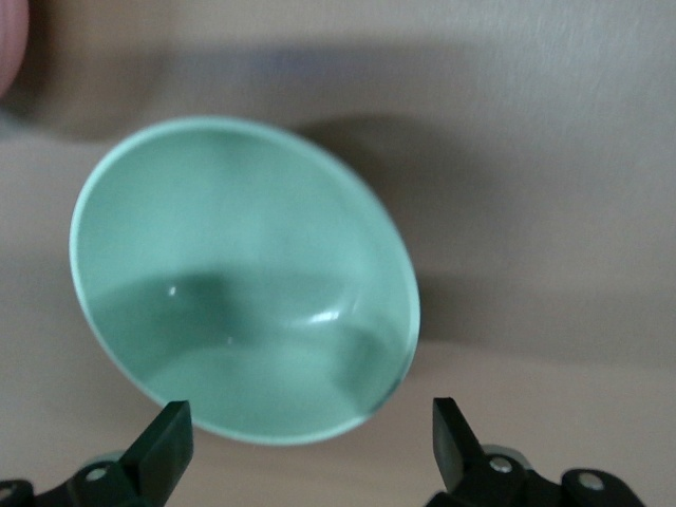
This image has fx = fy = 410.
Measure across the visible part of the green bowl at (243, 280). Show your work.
Actual size ≈ 14.1 cm
Edges: (82, 189), (407, 369)
Size in the image = √((407 - 82)² + (369 - 189)²) = 372 px
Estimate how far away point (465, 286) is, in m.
0.192
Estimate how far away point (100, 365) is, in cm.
25.9
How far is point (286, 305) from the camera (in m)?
0.200
